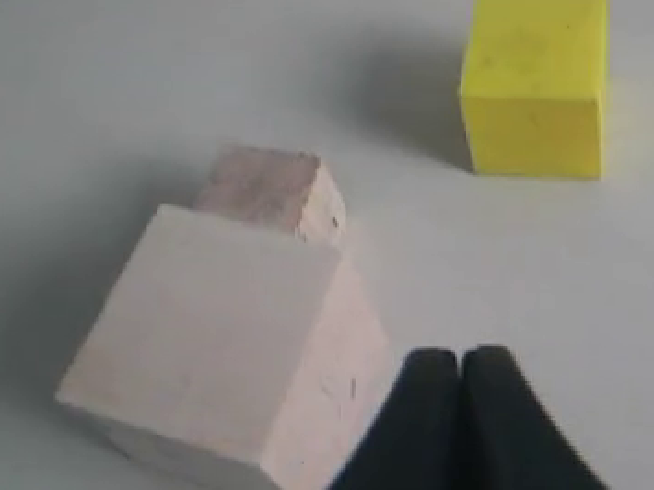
Prompt: In a left-right flipped copy of this image, is the gripper to the right or left of the large pale wood cube seen at <216, 343>? Return JSON.
Response: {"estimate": "left"}

Prompt: To tap the bright yellow cube seen at <538, 83> on the edge nearest to the gripper, which edge should the gripper aim for, right or left as seen by the camera? Return JSON.
Response: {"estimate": "left"}

Prompt: Along the camera's left-right direction, which way would the bright yellow cube seen at <538, 83> have to move to get closer to the large pale wood cube seen at <216, 343>: left or right? Return JSON.
Response: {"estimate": "left"}

Prompt: If someone viewed this photo upside down, would the large pale wood cube seen at <216, 343> look higher than the bright yellow cube seen at <538, 83> to them? Return JSON.
Response: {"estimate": "yes"}

